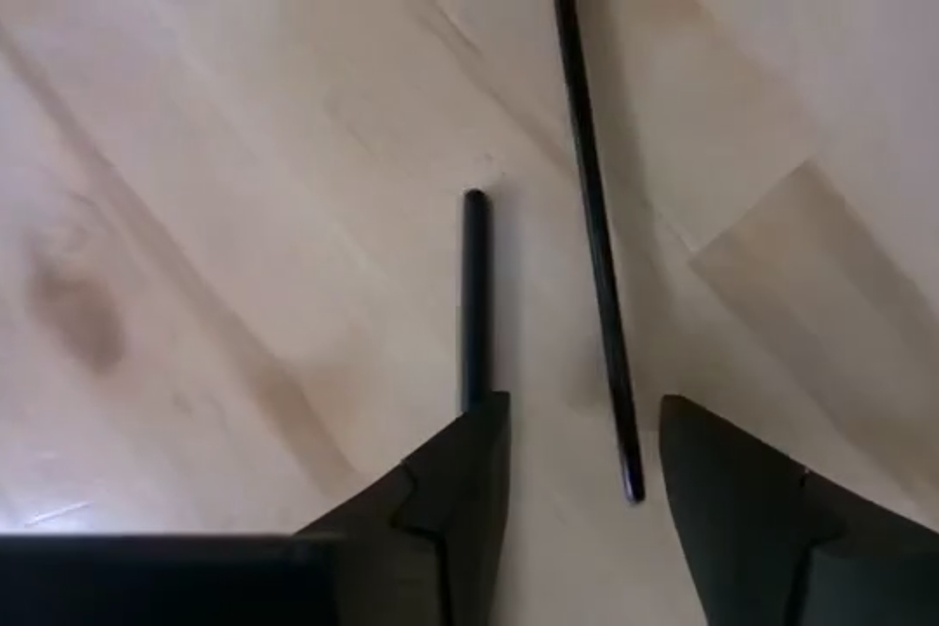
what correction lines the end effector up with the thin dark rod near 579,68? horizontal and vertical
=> Left: 0.002 m, up: 0.064 m
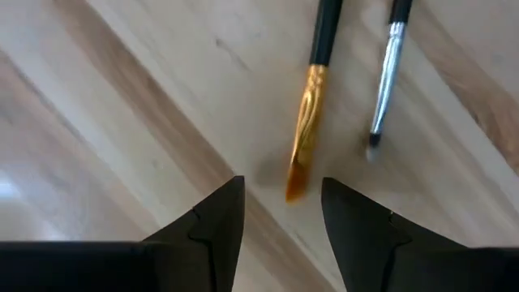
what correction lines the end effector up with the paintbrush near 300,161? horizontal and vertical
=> Right: 0.006 m, up: 0.013 m
